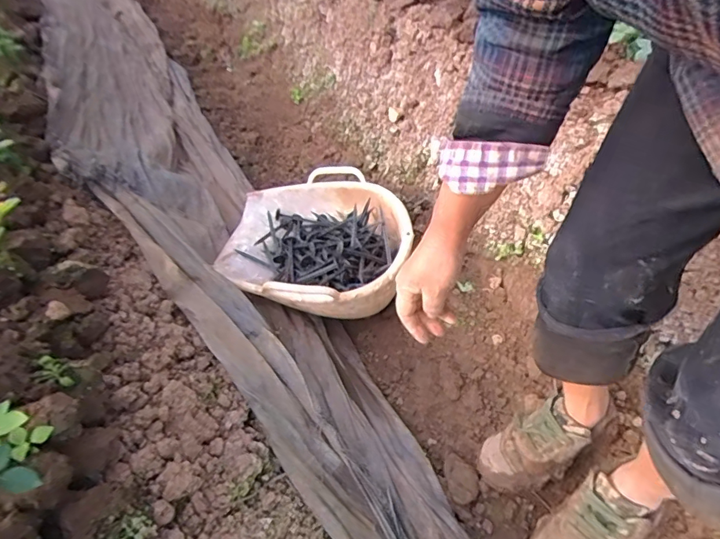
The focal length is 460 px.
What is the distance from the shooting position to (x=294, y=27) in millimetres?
1907

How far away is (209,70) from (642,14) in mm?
2276

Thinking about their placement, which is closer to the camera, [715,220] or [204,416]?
[715,220]

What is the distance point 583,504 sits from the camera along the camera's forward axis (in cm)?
64.6

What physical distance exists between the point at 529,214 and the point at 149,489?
2.796 feet

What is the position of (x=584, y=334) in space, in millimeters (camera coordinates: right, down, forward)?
(271, 79, 551)

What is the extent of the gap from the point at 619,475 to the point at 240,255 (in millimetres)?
799

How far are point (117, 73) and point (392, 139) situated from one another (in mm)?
1120

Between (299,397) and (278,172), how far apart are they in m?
0.92

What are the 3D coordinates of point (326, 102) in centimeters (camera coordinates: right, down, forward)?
(-11.9, -58.9, 161.1)

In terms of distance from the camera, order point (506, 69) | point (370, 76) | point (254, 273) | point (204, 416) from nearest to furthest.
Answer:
point (506, 69), point (204, 416), point (254, 273), point (370, 76)

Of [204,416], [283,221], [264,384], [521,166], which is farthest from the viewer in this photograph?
[283,221]

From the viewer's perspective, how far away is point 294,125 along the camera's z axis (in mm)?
1643

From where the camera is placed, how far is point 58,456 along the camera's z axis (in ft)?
1.52

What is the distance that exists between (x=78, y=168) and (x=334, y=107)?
0.86 meters

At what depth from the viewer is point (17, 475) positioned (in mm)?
408

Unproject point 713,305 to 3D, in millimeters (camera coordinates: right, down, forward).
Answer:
(570, 57, 738)

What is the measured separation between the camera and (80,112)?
1191mm

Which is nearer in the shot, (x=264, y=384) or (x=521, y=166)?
(x=521, y=166)

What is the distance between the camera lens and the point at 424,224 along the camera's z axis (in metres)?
1.20

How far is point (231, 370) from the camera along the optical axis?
715 millimetres

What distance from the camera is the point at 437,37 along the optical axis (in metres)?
1.29

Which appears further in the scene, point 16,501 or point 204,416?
point 204,416
